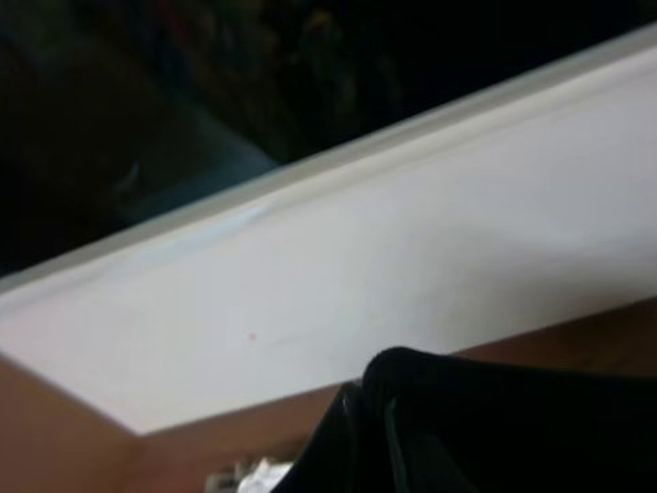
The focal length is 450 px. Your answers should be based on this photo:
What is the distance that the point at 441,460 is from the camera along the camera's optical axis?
2.37 inches

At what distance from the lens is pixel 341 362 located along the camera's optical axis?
2.347 ft

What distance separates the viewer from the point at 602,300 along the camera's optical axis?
1.973ft

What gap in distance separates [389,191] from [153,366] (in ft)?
1.61

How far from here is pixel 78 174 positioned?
785 millimetres

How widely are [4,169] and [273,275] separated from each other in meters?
0.50

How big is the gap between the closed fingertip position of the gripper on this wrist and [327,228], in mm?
448

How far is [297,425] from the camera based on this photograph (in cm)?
73.6

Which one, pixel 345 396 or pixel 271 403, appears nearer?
pixel 345 396

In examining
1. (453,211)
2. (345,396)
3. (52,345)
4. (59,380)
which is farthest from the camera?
(59,380)

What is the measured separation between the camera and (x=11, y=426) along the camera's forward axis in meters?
0.70

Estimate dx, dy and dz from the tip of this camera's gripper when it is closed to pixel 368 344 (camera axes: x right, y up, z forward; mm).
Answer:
(55, -117, 589)

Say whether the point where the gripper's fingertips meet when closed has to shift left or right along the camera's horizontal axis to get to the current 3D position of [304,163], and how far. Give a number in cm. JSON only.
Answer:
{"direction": "left", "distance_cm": 3.6}

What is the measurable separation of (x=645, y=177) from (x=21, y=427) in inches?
36.23

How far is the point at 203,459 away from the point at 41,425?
0.823ft

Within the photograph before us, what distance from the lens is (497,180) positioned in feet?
1.58

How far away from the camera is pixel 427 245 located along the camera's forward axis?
0.55m

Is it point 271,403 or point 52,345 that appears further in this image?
point 271,403

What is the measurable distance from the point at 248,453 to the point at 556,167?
633 millimetres

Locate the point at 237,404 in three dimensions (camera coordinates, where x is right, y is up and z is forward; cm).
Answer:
(-15.9, -28.1, 80.8)

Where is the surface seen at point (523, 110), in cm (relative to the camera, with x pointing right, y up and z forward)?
(20.0, 13.9, 43.5)

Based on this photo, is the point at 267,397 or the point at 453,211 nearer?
the point at 453,211

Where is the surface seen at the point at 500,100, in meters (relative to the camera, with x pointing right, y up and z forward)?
(0.181, 0.153, 0.450)

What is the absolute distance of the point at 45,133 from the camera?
743 millimetres

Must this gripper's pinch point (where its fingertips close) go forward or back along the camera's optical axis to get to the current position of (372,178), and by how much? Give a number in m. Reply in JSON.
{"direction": "forward", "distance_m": 0.398}

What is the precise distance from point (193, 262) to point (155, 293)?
0.09 m

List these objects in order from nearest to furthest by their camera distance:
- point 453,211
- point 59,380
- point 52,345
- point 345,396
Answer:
point 345,396, point 453,211, point 52,345, point 59,380
